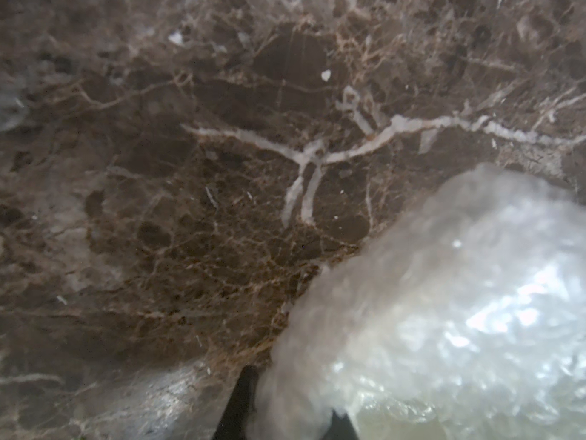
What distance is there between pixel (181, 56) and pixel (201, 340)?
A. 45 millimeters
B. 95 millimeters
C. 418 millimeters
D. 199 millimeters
B. 95 millimeters
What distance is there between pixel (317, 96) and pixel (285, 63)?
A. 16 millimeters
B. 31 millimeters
A. 16 millimeters
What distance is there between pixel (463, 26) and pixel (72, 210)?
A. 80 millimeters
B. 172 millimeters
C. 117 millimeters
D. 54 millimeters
B. 172 millimeters
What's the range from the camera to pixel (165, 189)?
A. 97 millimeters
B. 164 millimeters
A. 97 millimeters
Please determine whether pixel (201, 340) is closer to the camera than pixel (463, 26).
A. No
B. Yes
B. Yes
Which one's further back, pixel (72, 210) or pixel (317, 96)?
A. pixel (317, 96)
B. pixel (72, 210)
A. pixel (317, 96)
